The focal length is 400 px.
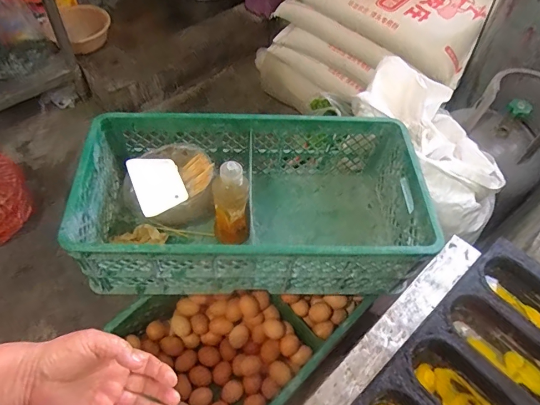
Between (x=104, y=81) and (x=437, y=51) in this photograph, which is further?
(x=104, y=81)

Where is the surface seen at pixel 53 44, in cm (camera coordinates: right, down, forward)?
(-91.3, -66.8, 163.1)

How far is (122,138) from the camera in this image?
849mm

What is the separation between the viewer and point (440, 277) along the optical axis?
2.167ft

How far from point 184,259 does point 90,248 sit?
157mm

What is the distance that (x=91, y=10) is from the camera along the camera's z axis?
1.74m

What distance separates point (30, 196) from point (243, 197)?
122.6cm

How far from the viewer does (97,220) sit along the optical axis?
774 millimetres

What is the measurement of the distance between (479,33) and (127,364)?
140.4 centimetres

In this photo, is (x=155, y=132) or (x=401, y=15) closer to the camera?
(x=155, y=132)

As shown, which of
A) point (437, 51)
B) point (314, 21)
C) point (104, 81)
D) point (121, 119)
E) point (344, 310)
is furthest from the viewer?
point (104, 81)

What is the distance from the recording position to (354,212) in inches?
36.51

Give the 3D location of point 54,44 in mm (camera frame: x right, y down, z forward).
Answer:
(-909, -664, 1627)

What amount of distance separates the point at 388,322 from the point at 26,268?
4.302 feet

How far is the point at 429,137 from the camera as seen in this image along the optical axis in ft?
2.99

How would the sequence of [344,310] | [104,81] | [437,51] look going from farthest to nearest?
[104,81]
[437,51]
[344,310]

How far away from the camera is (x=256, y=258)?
27.21 inches

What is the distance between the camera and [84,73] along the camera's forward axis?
1712 millimetres

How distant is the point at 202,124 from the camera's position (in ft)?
2.73

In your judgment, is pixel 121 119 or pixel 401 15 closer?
pixel 121 119

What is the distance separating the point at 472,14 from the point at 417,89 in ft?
2.02

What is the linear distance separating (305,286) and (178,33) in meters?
1.57

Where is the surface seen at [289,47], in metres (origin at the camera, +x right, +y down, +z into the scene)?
(0.088, -0.691, 1.779)
